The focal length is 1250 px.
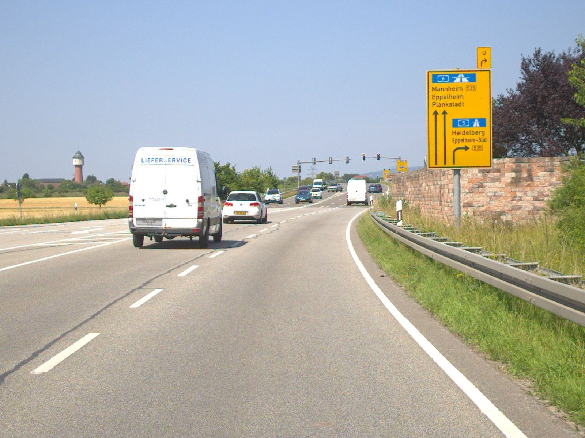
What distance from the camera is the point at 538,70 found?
47365 mm

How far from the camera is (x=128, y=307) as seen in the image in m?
16.4

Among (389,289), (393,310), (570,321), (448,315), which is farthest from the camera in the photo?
(389,289)

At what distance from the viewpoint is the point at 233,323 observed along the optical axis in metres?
14.5

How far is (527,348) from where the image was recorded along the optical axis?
11.9m

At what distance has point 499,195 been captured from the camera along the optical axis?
134 feet

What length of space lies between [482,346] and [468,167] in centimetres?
2489

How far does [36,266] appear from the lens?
2450 centimetres

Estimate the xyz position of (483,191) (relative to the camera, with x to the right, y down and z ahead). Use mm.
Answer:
(6230, -893, 40777)

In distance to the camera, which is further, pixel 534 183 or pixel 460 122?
pixel 534 183

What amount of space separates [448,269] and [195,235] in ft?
43.9

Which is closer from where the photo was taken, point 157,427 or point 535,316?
point 157,427

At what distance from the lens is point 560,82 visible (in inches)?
1830

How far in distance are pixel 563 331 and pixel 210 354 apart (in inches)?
128

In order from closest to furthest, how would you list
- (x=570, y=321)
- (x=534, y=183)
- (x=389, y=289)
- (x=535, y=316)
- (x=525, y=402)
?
1. (x=525, y=402)
2. (x=570, y=321)
3. (x=535, y=316)
4. (x=389, y=289)
5. (x=534, y=183)

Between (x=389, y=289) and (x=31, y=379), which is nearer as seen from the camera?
(x=31, y=379)

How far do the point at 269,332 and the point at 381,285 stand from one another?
6966mm

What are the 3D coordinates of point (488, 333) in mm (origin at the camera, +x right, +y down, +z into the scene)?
(2055, 1194, 13141)

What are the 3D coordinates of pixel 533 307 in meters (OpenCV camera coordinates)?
(2.45, 0.90, 12.74)

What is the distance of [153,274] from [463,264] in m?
7.00

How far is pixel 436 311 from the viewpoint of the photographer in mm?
16105

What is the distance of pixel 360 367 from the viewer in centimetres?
1094

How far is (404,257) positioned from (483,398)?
679 inches
